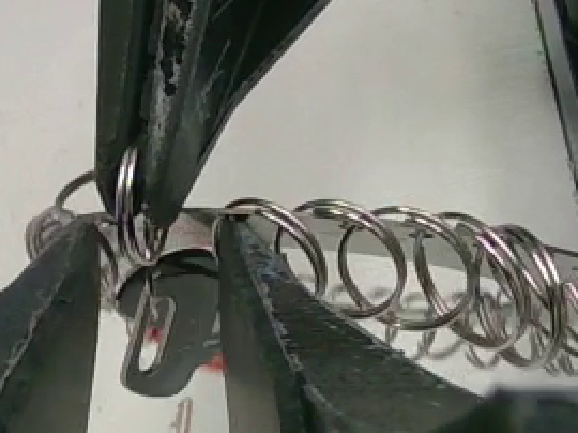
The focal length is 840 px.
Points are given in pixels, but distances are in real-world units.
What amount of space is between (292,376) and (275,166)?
417mm

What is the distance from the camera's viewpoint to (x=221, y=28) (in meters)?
0.145

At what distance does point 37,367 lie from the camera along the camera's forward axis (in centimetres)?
8.2

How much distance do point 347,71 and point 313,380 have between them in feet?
1.444

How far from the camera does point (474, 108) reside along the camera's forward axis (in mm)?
470

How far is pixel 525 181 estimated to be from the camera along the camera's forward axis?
1.454 feet

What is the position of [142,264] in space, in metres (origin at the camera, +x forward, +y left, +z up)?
(0.148, 0.026, -0.008)

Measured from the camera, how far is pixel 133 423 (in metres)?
0.454

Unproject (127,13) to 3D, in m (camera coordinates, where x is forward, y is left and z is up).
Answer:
(0.133, 0.026, 0.033)

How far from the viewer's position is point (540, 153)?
0.447m

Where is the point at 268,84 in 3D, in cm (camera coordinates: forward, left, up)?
(52.6, 1.3, 8.3)

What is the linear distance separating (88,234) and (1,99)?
522mm

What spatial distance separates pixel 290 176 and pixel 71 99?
18.9 centimetres

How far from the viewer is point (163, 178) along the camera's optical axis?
0.461 ft

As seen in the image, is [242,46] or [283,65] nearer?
[242,46]

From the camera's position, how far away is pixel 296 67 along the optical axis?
0.524 m

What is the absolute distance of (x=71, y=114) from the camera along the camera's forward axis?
0.575 meters

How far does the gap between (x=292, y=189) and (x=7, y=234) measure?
7.92 inches

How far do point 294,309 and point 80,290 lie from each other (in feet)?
0.089
